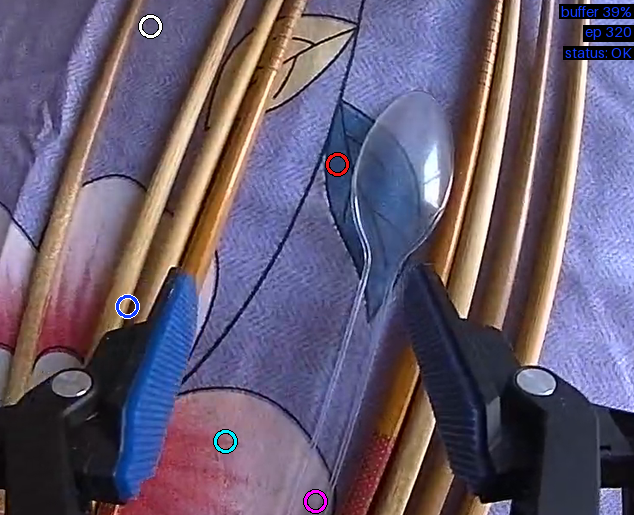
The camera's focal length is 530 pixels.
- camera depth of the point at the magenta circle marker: 14.3 centimeters.
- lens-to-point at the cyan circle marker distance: 14.7 centimeters.
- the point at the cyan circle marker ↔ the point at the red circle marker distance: 8.8 centimeters.
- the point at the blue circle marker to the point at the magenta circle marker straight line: 8.0 centimeters.
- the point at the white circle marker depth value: 16.4 centimeters.
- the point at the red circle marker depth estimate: 15.1 centimeters.
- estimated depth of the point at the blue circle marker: 15.2 centimeters.
